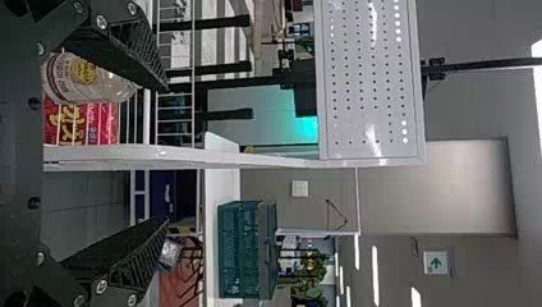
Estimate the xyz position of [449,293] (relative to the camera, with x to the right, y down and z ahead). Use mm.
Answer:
(1627, 1320, 2568)

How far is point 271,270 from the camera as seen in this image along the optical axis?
4.399ft

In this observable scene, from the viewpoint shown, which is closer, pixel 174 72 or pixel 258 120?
pixel 174 72

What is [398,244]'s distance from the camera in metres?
3.24

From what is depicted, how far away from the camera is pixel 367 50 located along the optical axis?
1.699 feet

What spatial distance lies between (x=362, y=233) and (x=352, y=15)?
187.8 centimetres

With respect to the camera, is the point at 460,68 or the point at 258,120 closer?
the point at 460,68

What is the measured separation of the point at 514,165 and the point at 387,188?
2.893ft

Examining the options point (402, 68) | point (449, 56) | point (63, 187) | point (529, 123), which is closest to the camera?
point (402, 68)

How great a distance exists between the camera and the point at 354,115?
506 millimetres

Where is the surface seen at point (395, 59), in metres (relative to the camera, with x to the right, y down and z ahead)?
(0.223, -0.172, 0.511)

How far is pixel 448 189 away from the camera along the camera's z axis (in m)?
2.04

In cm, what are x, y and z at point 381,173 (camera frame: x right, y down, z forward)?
(81.2, 16.0, 211.4)

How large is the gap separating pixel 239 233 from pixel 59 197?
880 mm

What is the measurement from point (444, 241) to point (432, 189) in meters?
0.96

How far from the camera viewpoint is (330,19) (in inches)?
21.00

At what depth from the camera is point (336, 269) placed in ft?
14.89

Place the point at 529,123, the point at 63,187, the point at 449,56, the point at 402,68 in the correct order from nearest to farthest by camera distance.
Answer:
1. the point at 402,68
2. the point at 63,187
3. the point at 529,123
4. the point at 449,56

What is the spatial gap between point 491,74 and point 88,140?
270.3cm

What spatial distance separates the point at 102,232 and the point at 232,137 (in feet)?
3.64

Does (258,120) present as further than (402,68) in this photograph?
Yes

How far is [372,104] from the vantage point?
0.51 meters

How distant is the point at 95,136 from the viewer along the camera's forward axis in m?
0.48
